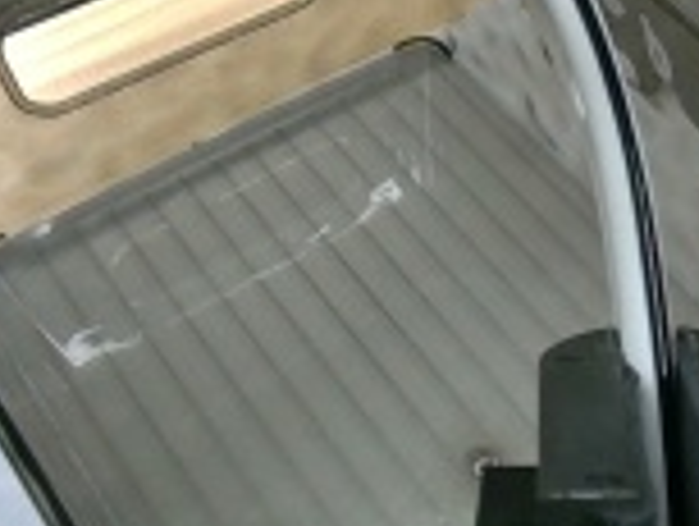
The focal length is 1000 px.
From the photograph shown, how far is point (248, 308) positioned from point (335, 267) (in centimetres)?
2.5

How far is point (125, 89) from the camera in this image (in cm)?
27.6

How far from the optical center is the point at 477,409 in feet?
0.784

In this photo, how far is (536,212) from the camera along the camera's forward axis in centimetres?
27.1

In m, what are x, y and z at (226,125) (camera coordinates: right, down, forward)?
(-0.033, -0.038, 0.298)

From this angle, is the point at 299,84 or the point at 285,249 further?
the point at 299,84

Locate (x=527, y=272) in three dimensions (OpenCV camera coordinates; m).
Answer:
(0.047, 0.002, 0.260)

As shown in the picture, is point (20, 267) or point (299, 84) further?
point (299, 84)

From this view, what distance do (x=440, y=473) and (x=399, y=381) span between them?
0.089 ft

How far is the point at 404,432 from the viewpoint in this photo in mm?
237

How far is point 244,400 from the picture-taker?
0.247 meters

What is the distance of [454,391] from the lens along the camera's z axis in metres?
0.242

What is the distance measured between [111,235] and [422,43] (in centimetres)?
10.6

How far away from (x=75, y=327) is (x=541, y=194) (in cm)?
12.5

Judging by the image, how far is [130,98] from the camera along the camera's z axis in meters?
0.278

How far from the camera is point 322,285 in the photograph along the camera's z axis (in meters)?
0.265
